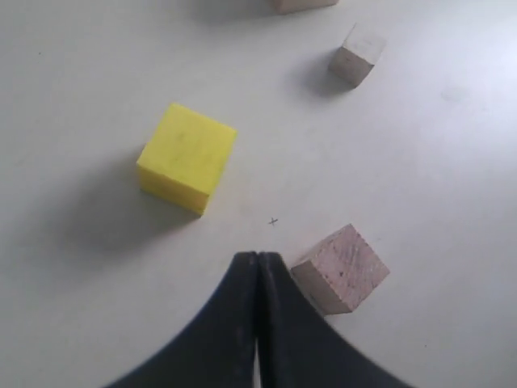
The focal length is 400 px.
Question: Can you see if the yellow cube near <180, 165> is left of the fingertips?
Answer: Yep

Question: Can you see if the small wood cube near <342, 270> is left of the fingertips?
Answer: Nope

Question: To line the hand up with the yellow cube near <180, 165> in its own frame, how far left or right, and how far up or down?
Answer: Left: 5.9 cm, then down: 2.6 cm

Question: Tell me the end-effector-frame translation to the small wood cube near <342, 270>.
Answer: Right: 6.5 cm, then down: 10.6 cm, then forward: 16.4 cm

